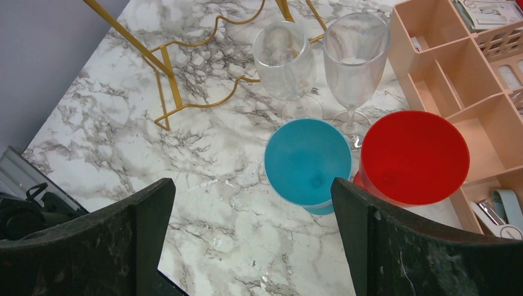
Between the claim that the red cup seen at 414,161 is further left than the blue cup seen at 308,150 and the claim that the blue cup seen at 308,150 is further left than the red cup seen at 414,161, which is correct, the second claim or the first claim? the second claim
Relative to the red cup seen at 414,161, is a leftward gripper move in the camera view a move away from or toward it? away from
